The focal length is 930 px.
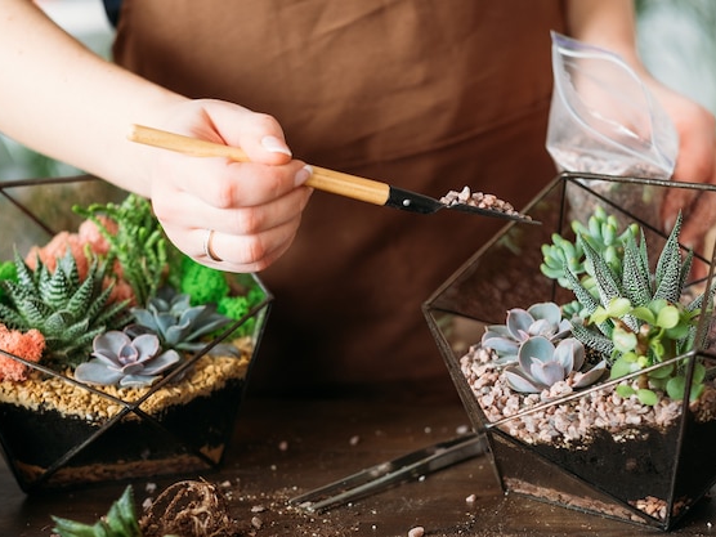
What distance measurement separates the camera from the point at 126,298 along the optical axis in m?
0.81

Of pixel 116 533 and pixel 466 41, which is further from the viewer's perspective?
pixel 466 41

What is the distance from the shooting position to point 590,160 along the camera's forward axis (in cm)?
86

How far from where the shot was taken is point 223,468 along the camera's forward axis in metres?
0.81

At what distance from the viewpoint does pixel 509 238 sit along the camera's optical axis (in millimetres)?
795

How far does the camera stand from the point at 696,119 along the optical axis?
94 centimetres

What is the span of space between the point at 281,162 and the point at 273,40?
0.33m

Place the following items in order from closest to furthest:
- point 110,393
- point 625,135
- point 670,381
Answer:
point 670,381
point 110,393
point 625,135

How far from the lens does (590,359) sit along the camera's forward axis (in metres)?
0.67

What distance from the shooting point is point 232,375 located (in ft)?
2.55

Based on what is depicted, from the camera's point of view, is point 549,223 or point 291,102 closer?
point 549,223

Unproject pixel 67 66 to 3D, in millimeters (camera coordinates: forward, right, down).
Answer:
(797, -248, -172)

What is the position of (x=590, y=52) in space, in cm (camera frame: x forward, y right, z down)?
(90, 22, -21)

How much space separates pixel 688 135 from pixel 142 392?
59 centimetres

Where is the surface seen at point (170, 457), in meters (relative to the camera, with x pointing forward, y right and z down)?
(0.77, -0.16, 0.16)

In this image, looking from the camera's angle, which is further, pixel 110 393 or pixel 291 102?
pixel 291 102

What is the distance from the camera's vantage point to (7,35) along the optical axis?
809 millimetres

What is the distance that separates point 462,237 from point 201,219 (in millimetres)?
443

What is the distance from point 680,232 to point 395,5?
389 mm

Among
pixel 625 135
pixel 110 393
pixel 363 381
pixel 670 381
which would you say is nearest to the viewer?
pixel 670 381

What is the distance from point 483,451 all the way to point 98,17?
1843mm

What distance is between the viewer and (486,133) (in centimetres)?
104

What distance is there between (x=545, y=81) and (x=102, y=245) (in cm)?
54
